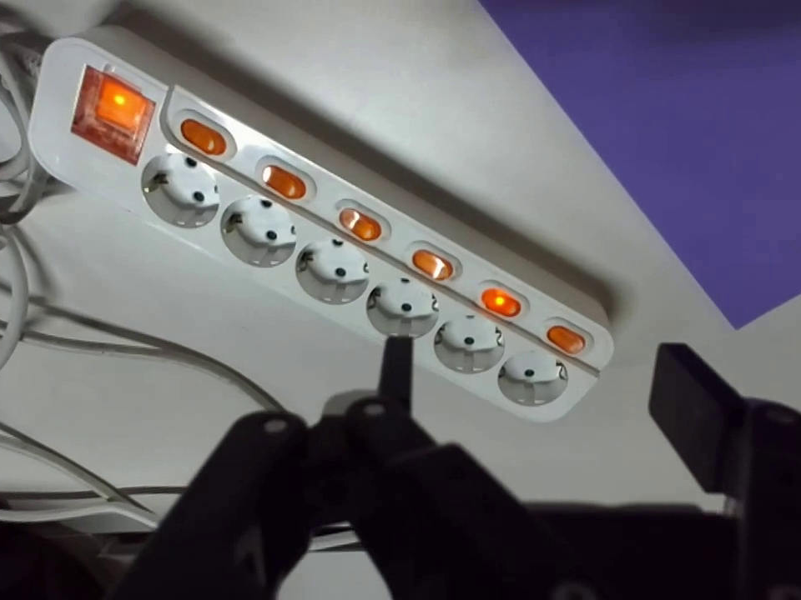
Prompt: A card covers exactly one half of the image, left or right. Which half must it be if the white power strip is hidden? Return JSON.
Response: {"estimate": "left"}

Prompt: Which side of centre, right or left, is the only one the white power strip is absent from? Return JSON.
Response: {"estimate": "right"}

